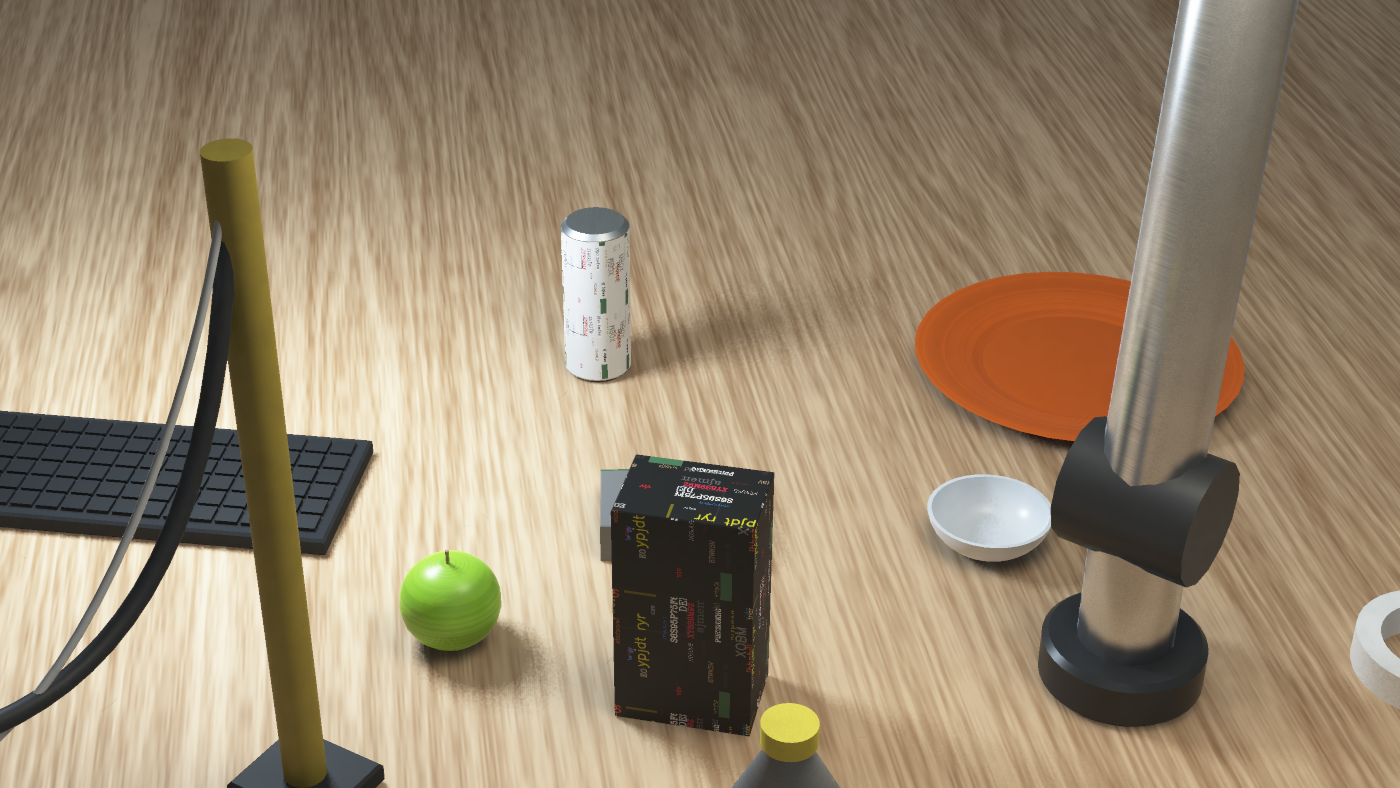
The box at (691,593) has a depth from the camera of 1.29 meters.
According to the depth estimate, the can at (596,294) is 1.64 meters from the camera.
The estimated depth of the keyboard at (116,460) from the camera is 1.57 meters.
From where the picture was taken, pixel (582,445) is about 1.62 meters away.
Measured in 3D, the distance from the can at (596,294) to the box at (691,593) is 0.41 meters.
